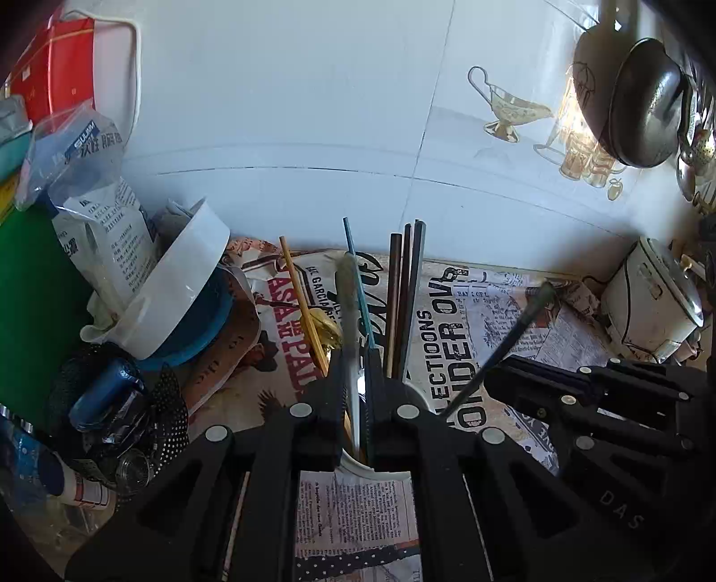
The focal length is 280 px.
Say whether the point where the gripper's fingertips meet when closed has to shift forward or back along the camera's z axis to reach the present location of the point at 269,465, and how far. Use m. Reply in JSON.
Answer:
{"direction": "back", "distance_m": 0.076}

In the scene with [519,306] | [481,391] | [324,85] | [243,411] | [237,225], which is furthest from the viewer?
[519,306]

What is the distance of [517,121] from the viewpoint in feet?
0.81

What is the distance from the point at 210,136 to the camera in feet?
0.80

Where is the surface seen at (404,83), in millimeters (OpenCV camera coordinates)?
(47, -210, 223)

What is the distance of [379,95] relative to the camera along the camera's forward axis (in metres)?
0.23

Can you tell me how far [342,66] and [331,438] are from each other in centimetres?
29.6

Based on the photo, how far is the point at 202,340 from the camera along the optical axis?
0.831ft

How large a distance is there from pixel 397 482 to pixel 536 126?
444 millimetres

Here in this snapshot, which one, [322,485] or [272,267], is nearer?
[322,485]

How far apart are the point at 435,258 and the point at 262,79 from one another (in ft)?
1.11

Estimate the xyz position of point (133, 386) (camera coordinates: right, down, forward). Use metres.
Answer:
(-0.220, 0.096, 0.188)

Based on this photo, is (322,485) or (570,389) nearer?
(570,389)

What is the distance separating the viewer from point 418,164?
0.970ft

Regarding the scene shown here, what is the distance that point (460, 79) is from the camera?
215 mm

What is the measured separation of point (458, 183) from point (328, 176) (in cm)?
16.2

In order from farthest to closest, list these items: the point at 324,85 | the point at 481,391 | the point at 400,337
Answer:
the point at 481,391, the point at 324,85, the point at 400,337

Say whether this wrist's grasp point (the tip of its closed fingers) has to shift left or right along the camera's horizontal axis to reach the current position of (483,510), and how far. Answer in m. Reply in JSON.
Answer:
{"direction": "right", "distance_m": 0.032}

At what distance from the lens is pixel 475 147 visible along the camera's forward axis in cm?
27.8

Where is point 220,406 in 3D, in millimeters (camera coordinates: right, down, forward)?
(-154, 132, 259)

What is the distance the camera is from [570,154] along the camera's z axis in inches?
10.59

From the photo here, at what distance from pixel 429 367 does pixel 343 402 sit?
27.4cm

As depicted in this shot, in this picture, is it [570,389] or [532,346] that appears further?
[532,346]

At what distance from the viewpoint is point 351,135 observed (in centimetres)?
26.7

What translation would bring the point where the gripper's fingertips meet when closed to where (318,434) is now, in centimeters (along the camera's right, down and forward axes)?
(-1.2, 0.8, -5.8)

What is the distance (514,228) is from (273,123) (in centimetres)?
36.4

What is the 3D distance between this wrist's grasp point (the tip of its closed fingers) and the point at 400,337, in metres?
0.07
